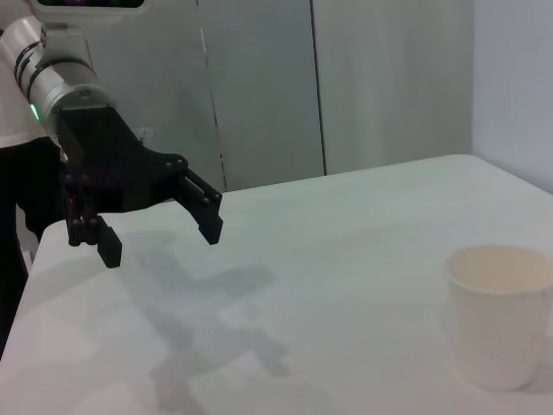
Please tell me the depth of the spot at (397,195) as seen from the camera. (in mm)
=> 867 mm
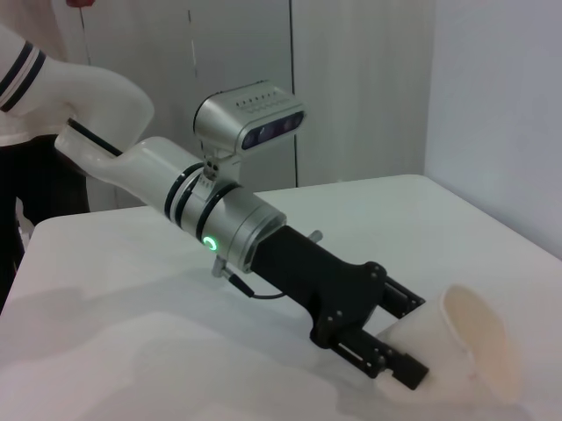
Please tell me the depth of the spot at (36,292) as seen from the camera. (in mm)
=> 644 mm
